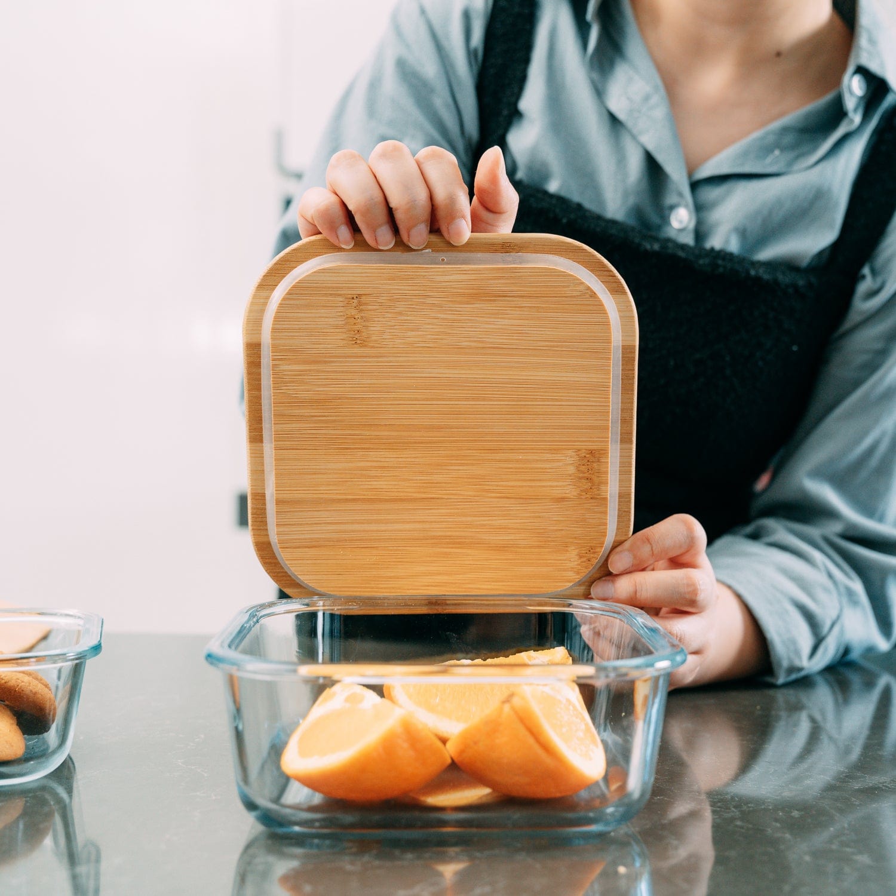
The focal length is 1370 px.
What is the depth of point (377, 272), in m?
0.61
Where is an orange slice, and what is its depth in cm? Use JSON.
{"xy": [466, 695], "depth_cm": 50.4}
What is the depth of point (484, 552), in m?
0.62
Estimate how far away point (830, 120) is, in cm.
78.5
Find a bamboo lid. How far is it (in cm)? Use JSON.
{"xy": [440, 417], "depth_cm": 61.9}
